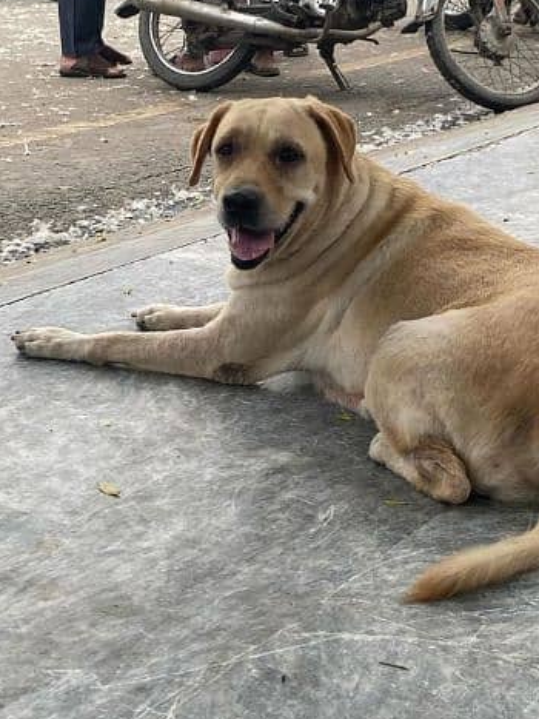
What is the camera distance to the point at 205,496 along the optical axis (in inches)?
124

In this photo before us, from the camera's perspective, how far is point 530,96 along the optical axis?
26.5ft

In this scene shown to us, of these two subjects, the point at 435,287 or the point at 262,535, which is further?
the point at 435,287

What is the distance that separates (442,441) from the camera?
319cm

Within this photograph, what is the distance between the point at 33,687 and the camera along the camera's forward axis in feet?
7.80

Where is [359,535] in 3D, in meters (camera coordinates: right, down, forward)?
(0.20, 0.39, 2.97)

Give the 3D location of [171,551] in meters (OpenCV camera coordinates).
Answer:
(-0.21, 0.42, 2.88)

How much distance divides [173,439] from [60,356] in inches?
26.8

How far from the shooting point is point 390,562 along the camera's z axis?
2.84m

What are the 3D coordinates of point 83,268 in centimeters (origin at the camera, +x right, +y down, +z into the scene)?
(-69, -34, 497)

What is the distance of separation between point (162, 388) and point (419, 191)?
943mm

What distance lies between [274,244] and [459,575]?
1.38 meters

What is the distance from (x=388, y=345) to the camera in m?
3.36

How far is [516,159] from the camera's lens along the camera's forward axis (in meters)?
6.40

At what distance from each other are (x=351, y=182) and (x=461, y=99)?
16.1ft

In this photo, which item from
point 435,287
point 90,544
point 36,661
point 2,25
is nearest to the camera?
point 36,661

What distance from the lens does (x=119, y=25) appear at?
11665 millimetres

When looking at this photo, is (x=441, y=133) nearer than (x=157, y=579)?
No

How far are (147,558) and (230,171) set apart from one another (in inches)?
52.7

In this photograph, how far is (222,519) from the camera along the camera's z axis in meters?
3.03

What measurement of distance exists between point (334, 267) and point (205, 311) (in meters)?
0.59

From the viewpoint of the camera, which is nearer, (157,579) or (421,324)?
(157,579)

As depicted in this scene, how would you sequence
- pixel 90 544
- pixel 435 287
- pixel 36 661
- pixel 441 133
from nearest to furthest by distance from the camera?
pixel 36 661, pixel 90 544, pixel 435 287, pixel 441 133
